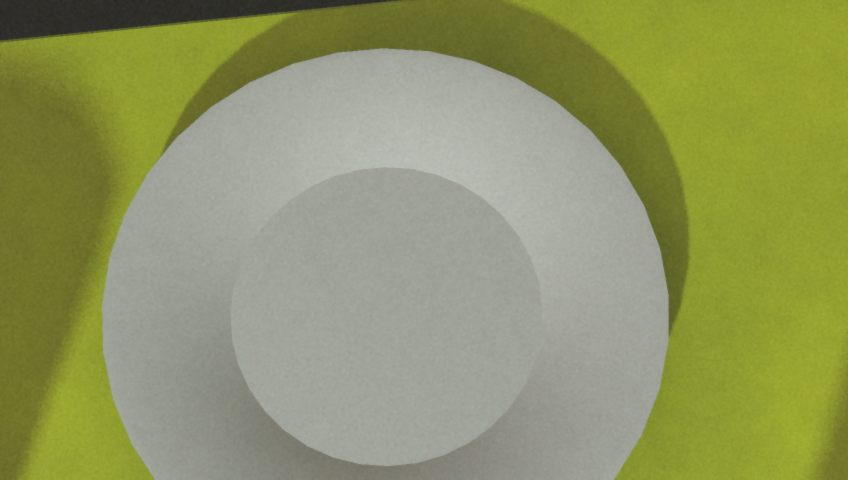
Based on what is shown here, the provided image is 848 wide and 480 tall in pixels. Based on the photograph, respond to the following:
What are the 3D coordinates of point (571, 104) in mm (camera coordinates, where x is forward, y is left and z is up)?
(441, -50, 46)

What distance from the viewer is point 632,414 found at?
1.277 feet

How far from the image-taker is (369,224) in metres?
0.421

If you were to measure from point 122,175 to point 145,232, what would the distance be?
31 mm

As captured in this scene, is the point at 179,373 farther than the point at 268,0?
No

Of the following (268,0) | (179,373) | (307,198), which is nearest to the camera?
(179,373)

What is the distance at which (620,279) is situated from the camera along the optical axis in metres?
0.406

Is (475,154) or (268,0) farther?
(268,0)

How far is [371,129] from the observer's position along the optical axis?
1.401 ft

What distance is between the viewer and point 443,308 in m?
0.412

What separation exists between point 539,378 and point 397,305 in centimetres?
5.0

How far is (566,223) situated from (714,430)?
78 mm

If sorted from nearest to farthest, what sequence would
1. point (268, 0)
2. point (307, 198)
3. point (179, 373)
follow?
point (179, 373) → point (307, 198) → point (268, 0)

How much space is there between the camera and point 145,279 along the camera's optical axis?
405 millimetres

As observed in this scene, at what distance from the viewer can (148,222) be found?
410 millimetres

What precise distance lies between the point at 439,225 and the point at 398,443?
0.072 meters

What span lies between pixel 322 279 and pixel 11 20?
53.8cm

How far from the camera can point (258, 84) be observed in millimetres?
426

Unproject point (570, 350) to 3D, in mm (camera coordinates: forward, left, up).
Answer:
(402, -45, -34)

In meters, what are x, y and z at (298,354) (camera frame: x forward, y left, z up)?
(0.406, 0.039, -0.035)

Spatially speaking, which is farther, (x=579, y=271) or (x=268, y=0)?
(x=268, y=0)

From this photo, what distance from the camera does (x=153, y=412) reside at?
0.390m

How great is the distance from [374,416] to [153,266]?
0.083 meters
